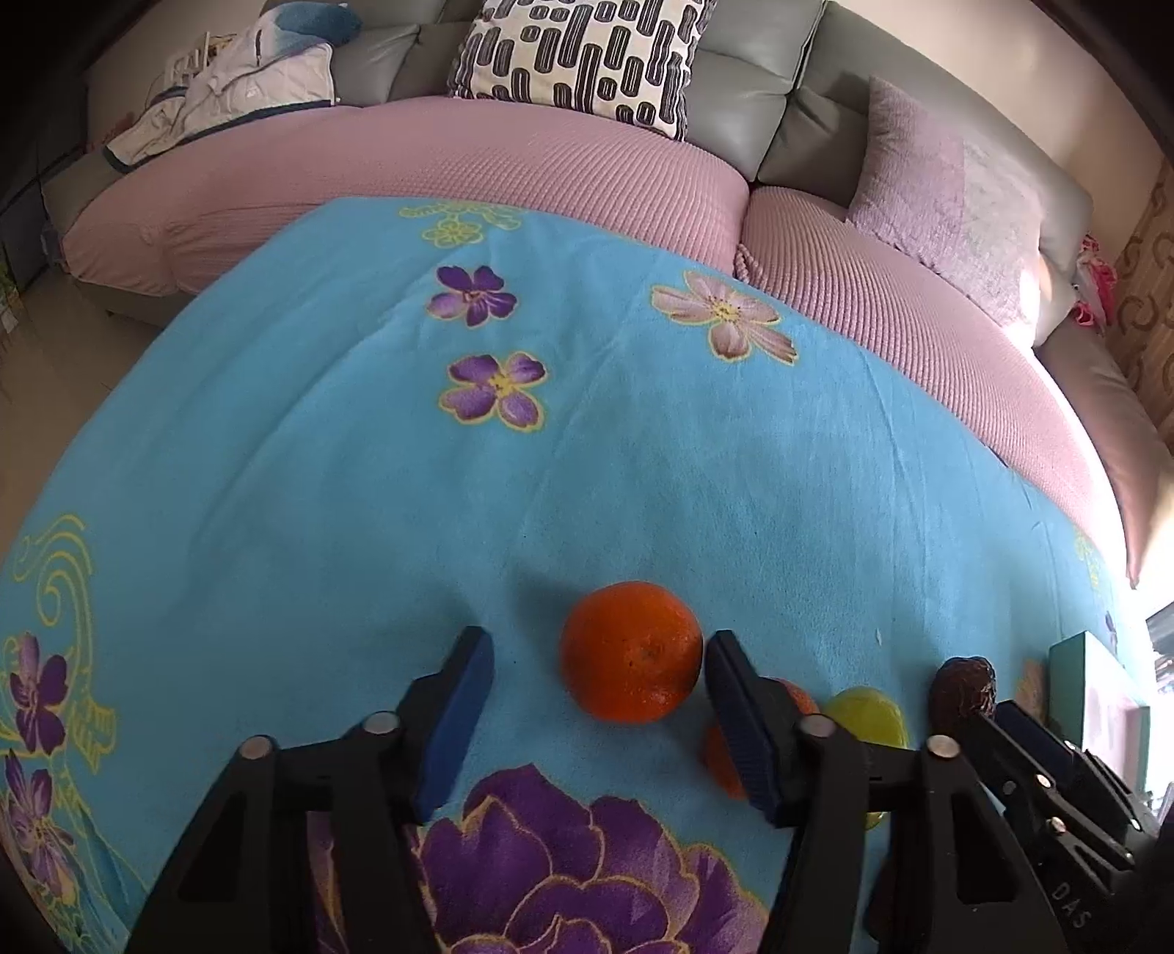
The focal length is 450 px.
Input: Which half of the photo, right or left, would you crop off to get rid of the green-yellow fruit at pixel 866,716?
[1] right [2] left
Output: [1] right
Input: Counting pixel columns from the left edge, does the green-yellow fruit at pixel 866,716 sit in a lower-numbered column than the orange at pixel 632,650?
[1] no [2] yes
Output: [1] no
